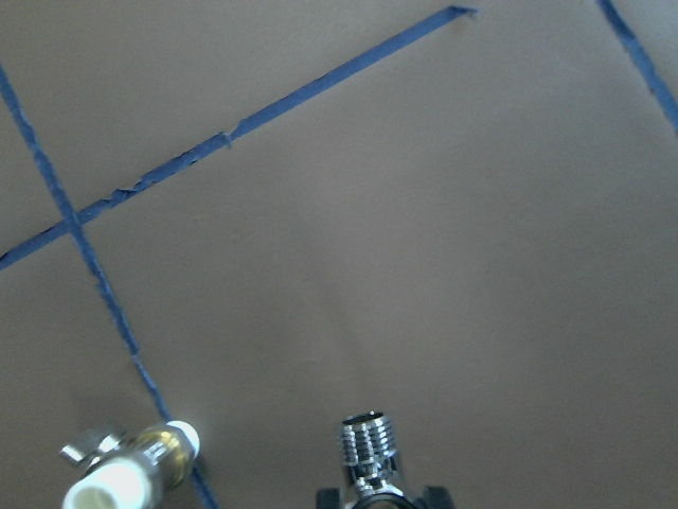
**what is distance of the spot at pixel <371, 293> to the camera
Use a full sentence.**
The camera sees the spot at pixel <371, 293> at a depth of 32.9 centimetres.

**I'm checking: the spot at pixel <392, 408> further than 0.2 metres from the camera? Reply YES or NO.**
YES

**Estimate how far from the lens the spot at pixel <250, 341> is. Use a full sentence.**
The camera sees the spot at pixel <250, 341> at a depth of 33.4 centimetres.

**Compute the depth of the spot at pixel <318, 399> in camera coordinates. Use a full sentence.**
The range from the camera to the spot at pixel <318, 399> is 32.8 centimetres.

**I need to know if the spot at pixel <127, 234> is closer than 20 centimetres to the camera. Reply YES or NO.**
NO

